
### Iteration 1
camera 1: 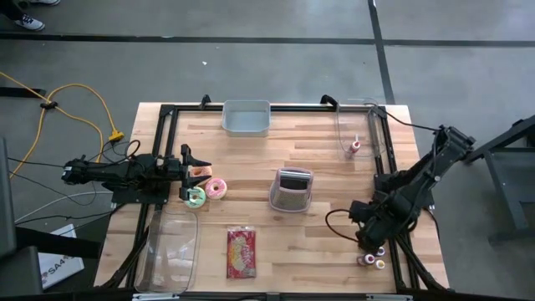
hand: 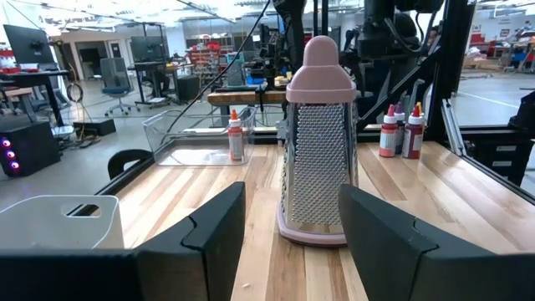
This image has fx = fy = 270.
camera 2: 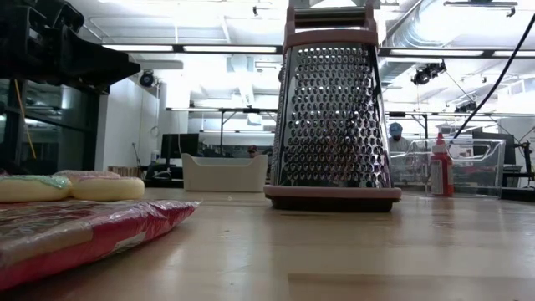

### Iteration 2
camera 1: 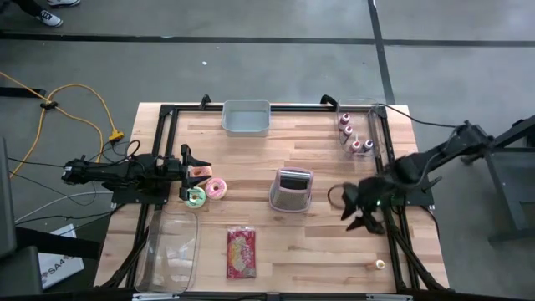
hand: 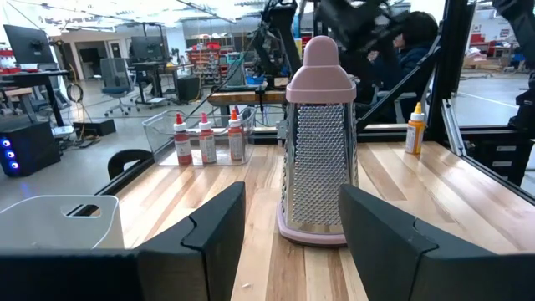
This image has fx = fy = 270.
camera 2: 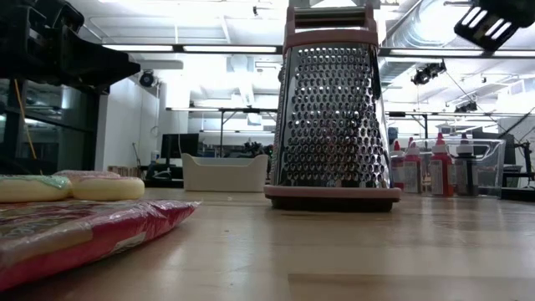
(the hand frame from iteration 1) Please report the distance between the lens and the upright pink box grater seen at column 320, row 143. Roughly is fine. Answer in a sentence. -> Measured from the camera, the upright pink box grater seen at column 320, row 143 is 320 mm away.
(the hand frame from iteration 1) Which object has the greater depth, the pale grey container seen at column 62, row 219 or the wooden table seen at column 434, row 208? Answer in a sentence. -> Measured from the camera, the farther of the pale grey container seen at column 62, row 219 and the wooden table seen at column 434, row 208 is the wooden table.
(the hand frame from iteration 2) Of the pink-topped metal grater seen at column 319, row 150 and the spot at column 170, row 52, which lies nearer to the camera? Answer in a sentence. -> When the pink-topped metal grater seen at column 319, row 150 and the spot at column 170, row 52 are compared by distance to the camera, the closer is the pink-topped metal grater seen at column 319, row 150.
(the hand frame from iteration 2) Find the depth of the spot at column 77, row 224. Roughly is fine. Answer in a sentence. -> The distance between the camera and the spot at column 77, row 224 comes out to 365 mm.
